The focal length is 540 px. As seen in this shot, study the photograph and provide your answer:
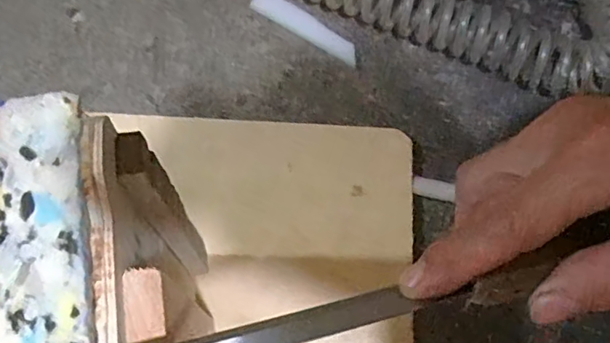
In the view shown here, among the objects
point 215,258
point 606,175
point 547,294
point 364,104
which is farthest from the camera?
point 364,104

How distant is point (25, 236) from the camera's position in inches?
7.71

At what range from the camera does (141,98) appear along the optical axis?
56.9 centimetres

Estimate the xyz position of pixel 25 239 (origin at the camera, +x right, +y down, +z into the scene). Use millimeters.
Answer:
(-99, 24, 196)

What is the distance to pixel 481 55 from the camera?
565 millimetres

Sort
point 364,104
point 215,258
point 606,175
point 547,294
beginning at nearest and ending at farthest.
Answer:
point 606,175 < point 547,294 < point 215,258 < point 364,104

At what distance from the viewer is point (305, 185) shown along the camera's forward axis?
51.7cm

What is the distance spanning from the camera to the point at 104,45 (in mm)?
589

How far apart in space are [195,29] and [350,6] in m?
0.173

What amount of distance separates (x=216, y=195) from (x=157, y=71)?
16.5cm

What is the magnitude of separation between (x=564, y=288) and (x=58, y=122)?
0.200 metres

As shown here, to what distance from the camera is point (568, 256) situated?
200 millimetres

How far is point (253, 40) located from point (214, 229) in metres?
0.216

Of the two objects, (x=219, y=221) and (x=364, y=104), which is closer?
(x=219, y=221)

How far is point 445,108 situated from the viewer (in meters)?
0.558

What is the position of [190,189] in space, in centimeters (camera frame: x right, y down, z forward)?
(-10.7, 1.7, 50.8)

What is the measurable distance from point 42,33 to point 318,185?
35.0 centimetres

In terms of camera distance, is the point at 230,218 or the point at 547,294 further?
the point at 230,218

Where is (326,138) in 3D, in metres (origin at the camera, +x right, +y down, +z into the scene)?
(0.022, -0.033, 0.532)

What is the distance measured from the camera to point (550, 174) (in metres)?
0.182

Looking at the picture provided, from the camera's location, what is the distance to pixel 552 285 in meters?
0.196

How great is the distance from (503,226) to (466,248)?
0.049ft

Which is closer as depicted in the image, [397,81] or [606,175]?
[606,175]
